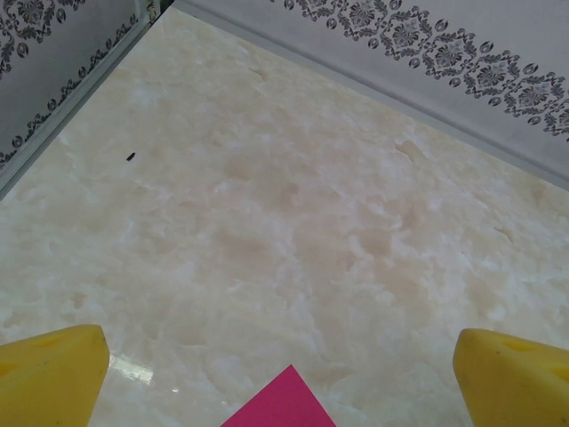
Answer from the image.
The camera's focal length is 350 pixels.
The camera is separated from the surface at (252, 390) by 0.301 metres.
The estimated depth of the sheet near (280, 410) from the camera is 0.299 metres.
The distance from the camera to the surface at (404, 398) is 0.325 metres.
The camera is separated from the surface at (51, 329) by 0.286 metres.
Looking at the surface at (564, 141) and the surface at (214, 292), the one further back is the surface at (564, 141).
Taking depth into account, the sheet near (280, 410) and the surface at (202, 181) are 0.230 metres apart.
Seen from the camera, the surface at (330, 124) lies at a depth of 0.436 metres.
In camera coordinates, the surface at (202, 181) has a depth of 0.368 metres.
